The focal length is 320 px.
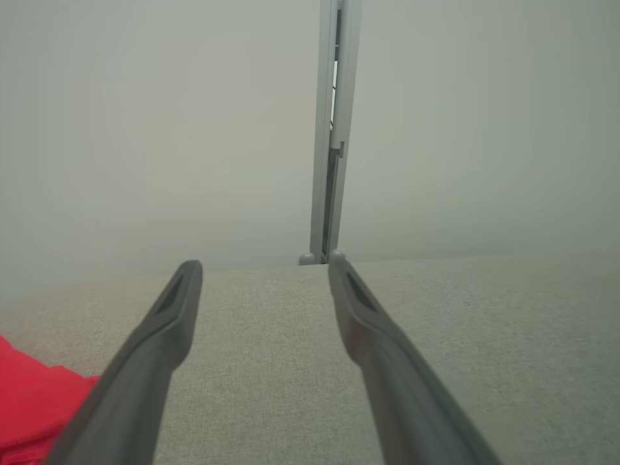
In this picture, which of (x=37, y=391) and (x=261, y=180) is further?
(x=261, y=180)

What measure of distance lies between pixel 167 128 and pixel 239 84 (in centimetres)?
16.8

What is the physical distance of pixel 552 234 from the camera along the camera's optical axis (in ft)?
2.88

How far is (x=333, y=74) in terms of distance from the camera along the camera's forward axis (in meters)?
0.64

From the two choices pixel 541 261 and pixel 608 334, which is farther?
pixel 541 261

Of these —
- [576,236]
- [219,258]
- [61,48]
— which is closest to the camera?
[61,48]

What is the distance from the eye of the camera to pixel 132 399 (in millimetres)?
56

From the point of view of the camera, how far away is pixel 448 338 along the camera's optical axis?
0.34 m

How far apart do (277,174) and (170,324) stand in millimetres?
645

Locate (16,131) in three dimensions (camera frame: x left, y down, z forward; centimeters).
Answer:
(58.5, -20.6, 56.5)

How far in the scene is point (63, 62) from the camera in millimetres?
539

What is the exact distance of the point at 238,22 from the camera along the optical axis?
0.57 metres

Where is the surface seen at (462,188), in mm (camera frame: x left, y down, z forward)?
(-353, -101, 789)

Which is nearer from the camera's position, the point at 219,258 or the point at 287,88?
the point at 287,88

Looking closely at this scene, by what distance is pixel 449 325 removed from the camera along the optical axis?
1.185ft

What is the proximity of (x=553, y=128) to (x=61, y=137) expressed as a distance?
1049 mm

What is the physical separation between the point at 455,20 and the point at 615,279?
51.9 cm

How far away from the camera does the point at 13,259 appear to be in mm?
670

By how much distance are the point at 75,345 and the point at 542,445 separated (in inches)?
16.87

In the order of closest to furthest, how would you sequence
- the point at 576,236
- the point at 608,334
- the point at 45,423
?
the point at 45,423 → the point at 608,334 → the point at 576,236

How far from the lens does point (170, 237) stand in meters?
0.72

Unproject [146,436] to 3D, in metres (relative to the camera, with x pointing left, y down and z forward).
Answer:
(0.032, 0.041, 0.058)

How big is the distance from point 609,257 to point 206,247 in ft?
2.52
